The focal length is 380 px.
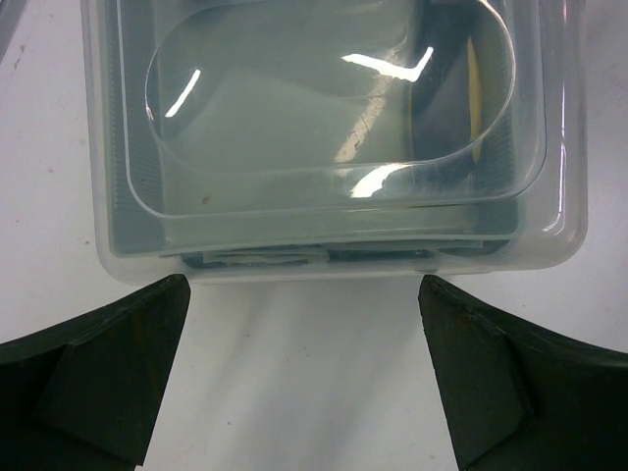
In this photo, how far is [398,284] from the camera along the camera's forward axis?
339 millimetres

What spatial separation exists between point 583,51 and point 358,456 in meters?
0.394

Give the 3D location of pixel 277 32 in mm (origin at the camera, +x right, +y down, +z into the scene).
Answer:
(-29, -166, 310)

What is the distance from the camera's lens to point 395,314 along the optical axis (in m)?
0.340

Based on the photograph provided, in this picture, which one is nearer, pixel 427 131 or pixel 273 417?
pixel 427 131

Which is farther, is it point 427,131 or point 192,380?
point 192,380

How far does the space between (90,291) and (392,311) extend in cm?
28.6

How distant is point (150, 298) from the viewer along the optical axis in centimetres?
11.9

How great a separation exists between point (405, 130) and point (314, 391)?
24.1 centimetres

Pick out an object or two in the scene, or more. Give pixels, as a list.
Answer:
- box wall [334, 260]

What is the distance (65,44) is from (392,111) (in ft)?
1.046

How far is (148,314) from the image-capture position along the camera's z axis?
0.386 ft

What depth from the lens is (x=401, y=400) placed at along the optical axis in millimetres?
341

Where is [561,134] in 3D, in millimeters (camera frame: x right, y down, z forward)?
(206, -87, 319)

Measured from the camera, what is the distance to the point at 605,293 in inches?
12.49

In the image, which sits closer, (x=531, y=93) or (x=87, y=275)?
(x=531, y=93)

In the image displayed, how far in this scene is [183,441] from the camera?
36.4 centimetres

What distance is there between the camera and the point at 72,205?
372 millimetres
